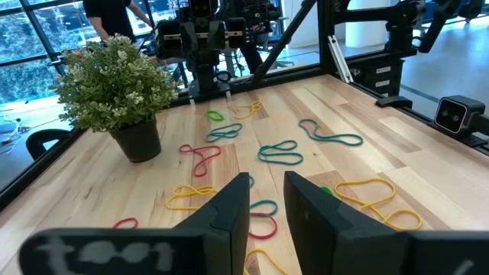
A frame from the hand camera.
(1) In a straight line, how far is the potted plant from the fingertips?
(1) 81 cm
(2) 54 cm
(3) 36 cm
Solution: 3
